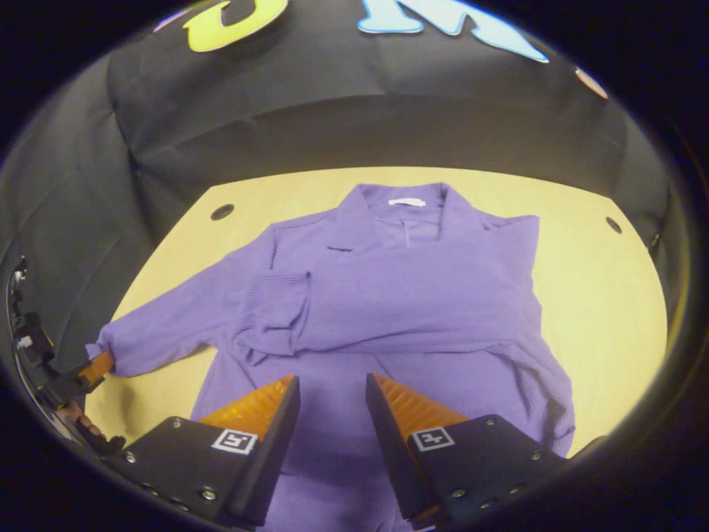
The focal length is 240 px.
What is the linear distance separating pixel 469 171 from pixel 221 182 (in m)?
0.654

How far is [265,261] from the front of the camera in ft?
1.002

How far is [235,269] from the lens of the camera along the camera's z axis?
0.295 m

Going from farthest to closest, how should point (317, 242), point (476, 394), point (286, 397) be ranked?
1. point (317, 242)
2. point (476, 394)
3. point (286, 397)

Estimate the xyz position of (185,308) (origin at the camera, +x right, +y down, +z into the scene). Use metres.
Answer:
(-0.232, 0.066, 0.260)

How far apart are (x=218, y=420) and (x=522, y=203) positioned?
1.689 ft

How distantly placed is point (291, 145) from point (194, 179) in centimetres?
37.4

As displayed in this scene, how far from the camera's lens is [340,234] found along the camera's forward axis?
320mm

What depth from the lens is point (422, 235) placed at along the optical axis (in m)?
0.309

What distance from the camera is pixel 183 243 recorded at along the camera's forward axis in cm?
39.1

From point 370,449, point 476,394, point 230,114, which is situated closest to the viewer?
point 370,449

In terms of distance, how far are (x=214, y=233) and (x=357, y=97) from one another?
407 millimetres

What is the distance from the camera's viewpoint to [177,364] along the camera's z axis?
21.0 centimetres

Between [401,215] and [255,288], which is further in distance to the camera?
[401,215]

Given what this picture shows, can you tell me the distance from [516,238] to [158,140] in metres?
0.945

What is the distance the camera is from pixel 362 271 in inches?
10.35

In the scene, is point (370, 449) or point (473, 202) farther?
point (473, 202)

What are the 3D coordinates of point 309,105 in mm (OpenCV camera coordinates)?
(-80, -368, 367)

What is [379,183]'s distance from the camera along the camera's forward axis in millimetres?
432

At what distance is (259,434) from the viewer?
0.066 m

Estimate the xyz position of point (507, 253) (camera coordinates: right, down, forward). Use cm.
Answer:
(18.0, -1.7, 23.7)

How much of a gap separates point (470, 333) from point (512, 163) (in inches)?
18.51

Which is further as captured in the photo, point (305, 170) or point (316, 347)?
point (305, 170)
